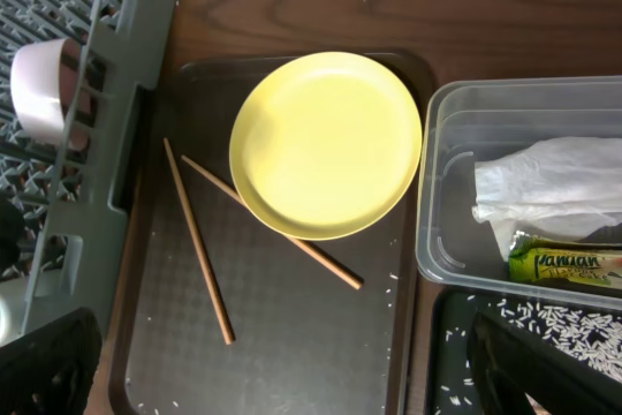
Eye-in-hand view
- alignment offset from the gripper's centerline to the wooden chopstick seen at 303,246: right 2.2 cm and down 11.3 cm
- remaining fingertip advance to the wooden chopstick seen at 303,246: 24.0 cm
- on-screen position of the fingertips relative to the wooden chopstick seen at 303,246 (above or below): below
